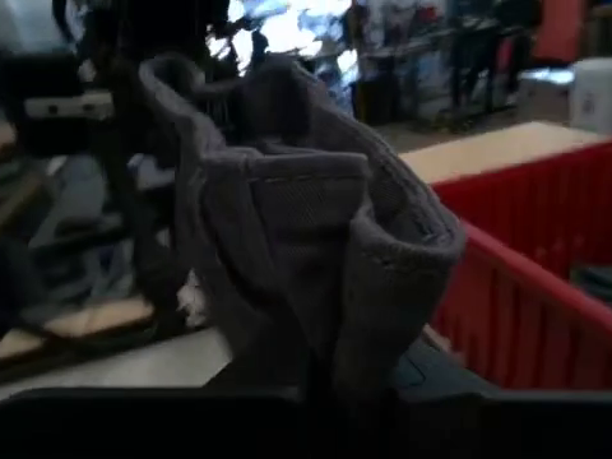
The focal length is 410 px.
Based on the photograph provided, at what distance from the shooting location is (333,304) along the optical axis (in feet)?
0.255

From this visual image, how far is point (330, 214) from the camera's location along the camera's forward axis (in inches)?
2.98

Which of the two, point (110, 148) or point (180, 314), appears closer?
point (110, 148)

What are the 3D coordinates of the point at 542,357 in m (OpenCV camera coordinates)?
(0.212, 0.115, 0.383)

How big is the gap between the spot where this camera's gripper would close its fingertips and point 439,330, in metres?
0.496

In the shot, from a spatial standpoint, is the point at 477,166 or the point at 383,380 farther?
the point at 477,166

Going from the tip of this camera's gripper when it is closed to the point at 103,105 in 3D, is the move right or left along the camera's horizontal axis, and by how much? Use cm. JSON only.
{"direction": "left", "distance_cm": 12.6}

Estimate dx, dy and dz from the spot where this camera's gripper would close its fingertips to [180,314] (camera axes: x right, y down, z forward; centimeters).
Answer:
(-23.0, 13.4, 62.1)

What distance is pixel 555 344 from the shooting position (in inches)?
14.22

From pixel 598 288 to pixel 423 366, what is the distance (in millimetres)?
628

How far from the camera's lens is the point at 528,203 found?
578 millimetres

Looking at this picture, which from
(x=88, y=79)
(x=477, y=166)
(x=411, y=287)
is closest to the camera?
(x=411, y=287)

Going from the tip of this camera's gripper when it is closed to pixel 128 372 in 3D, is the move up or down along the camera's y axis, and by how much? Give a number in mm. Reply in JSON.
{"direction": "down", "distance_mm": 214}

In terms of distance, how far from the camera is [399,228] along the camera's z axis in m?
0.076

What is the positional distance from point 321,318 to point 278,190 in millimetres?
25

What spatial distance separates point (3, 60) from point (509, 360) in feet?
1.599

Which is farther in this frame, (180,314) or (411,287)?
(180,314)

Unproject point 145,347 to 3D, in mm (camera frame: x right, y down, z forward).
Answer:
(-279, 205, 699)

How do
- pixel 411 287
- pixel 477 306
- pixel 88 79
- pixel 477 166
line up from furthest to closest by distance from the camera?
pixel 477 166, pixel 477 306, pixel 88 79, pixel 411 287

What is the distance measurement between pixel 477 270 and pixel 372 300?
0.408 metres

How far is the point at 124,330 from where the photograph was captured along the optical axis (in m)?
0.720

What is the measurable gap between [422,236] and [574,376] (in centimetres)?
36.1

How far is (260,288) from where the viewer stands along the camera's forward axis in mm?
86

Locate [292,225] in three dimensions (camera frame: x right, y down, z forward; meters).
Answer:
(-0.003, -0.001, 0.077)

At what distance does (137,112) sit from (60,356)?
622 mm

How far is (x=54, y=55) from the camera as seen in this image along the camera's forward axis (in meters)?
0.221

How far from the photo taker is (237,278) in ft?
0.299
